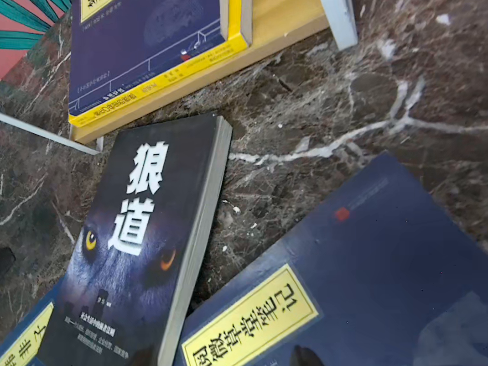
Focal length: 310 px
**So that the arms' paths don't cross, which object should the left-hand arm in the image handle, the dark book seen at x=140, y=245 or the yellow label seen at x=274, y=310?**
The dark book

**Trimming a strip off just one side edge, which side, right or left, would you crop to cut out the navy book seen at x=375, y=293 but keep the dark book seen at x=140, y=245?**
Right

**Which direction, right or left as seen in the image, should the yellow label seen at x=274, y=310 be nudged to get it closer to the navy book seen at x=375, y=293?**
Right

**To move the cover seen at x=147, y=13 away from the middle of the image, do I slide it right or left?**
Left

